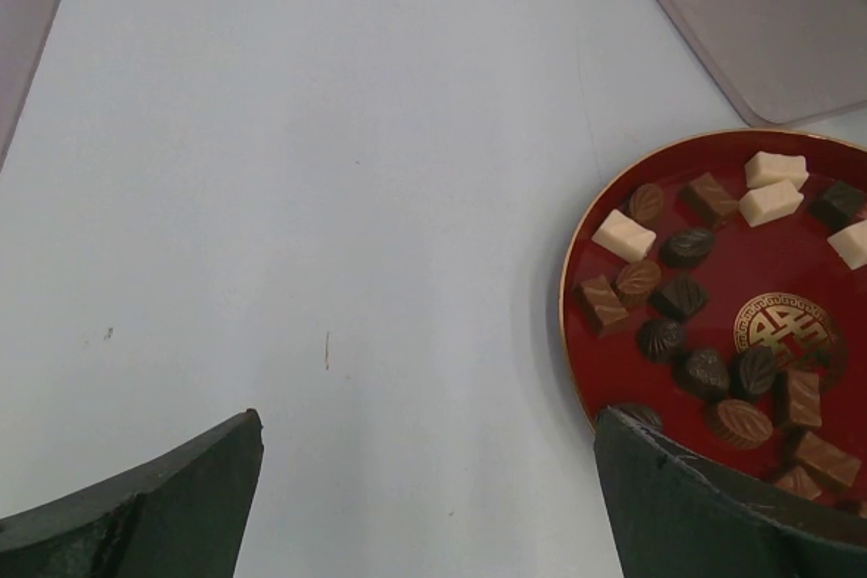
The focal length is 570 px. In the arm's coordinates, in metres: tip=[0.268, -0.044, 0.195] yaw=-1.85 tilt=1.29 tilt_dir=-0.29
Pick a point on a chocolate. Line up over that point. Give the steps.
Chocolate: at (638, 277)
Where the gripper would land: (430, 522)
Gap right in the picture ≈ 0.133 m
Gap up in the picture ≈ 0.144 m
Picture right, in the arm's axes = (cos(yaw), sin(yaw)) = (cos(-1.85), sin(-1.85)) = (-0.276, -0.961)
Picture up, in the arm's axes = (-sin(yaw), cos(yaw)) = (0.961, -0.276)
Move = gap right * picture right + gap up * picture up = 0.133 * (-0.276, -0.961) + 0.144 * (0.961, -0.276) = (0.102, -0.168) m
Goal = tip + move = (0.268, -0.044) + (0.102, -0.168) = (0.370, -0.212) m
Length of the move = sqrt(0.102^2 + (-0.168)^2) = 0.197 m
Lined up before moving (within 0.02 m)? 0.197 >= 0.02, so no
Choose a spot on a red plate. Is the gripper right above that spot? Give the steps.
Red plate: at (782, 289)
Where the gripper would land: (430, 522)
Gap right in the picture ≈ 0.232 m
Gap up in the picture ≈ 0.142 m
Picture right, in the arm's axes = (cos(yaw), sin(yaw)) = (cos(-1.85), sin(-1.85)) = (-0.276, -0.961)
Picture up, in the arm's axes = (-sin(yaw), cos(yaw)) = (0.961, -0.276)
Move = gap right * picture right + gap up * picture up = 0.232 * (-0.276, -0.961) + 0.142 * (0.961, -0.276) = (0.072, -0.262) m
Goal = tip + move = (0.268, -0.044) + (0.072, -0.262) = (0.340, -0.306) m
Length of the move = sqrt(0.072^2 + (-0.262)^2) = 0.272 m
Lined up (within 0.02 m)? 0.272 >= 0.02, so no
